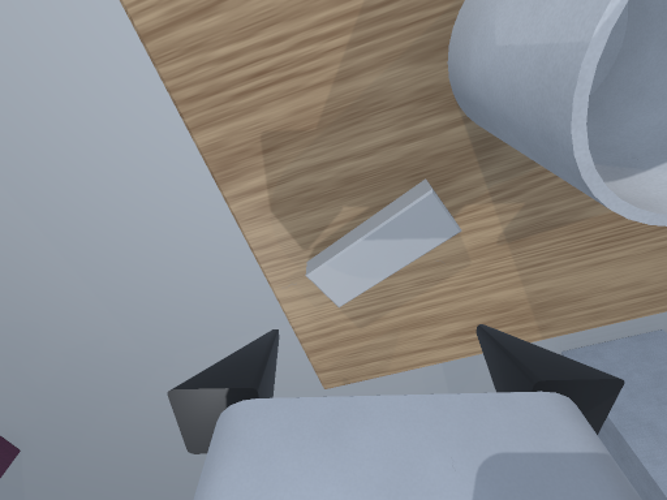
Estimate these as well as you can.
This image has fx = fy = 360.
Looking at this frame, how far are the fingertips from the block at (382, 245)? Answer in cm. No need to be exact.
4 centimetres
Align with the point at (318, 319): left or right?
left
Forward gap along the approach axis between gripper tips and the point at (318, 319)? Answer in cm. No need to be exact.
4 centimetres
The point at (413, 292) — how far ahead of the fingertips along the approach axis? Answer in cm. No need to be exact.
4 centimetres
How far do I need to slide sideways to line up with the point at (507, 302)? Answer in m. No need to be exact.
0.08 metres to the right
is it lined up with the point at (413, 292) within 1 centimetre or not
no
